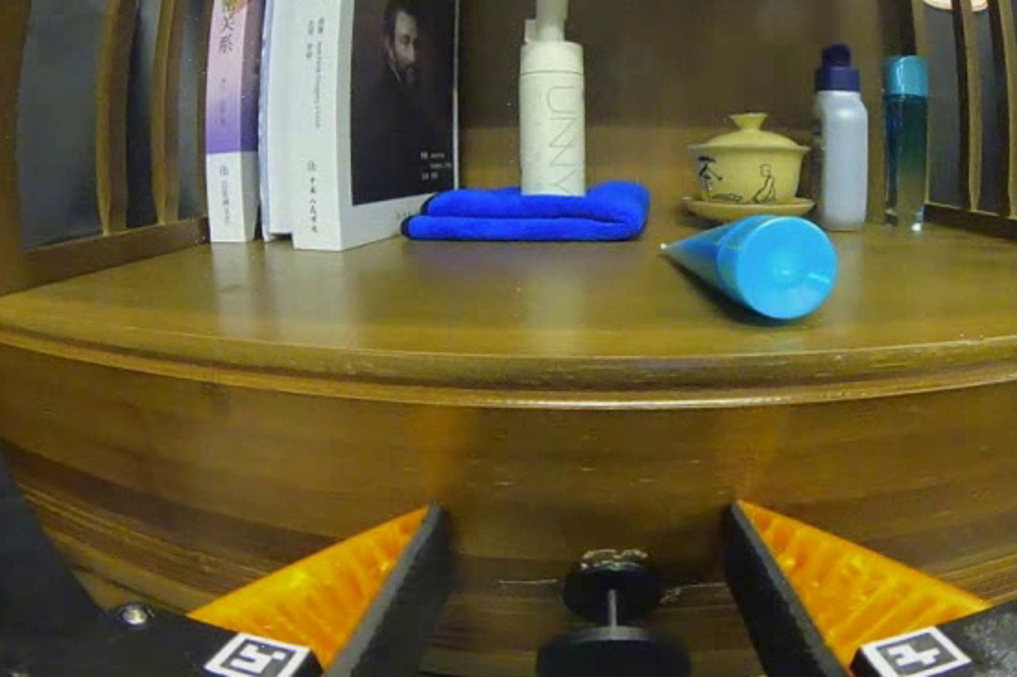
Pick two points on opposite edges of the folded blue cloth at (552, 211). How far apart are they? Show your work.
Physical size ~ 13.4 cm
Endpoints: (421, 211), (648, 211)
Size in the image = 648 - 421 = 227 px
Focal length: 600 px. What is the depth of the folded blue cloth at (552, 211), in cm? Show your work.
Depth = focal length * physical size / size in the image = 600 * 13.4 / 227 = 35.4 cm
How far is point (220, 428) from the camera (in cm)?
14.0
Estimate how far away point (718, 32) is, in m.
0.463
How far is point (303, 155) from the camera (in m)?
0.304
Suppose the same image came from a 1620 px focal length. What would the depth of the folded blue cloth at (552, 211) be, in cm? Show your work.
Depth = focal length * physical size / size in the image = 1620 * 13.4 / 227 = 95.6 cm
